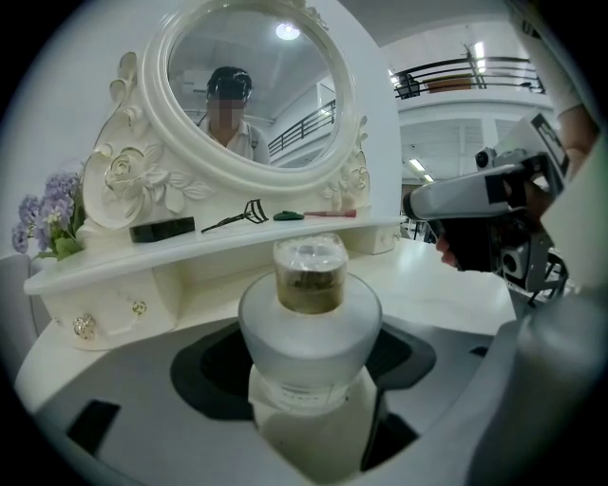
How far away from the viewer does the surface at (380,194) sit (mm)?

527 mm.

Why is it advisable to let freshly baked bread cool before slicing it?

Cooling allows the crumb to set, so the bread slices cleanly without becoming gummy.

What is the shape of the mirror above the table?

Round, or slightly oval.

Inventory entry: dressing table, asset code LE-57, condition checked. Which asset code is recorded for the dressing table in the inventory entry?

The recorded asset code is LE-57.

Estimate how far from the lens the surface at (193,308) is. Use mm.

142 mm.

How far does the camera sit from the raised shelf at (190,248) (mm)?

96 mm.

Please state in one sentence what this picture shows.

The picture shows a wide-angle view of a pale dressing table with an ornate mirror, with a frosted bottle held close to the camera.

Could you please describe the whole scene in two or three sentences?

A cream-coloured dressing table with carved decoration stands in a bright indoor space, with several small items along its ledge and purple flowers at the left. A frosted bottle is in the foreground near the gripper, and a person appears in the mirror. Another mechanical device is visible on the right, with a dark railing on an upper level behind it.

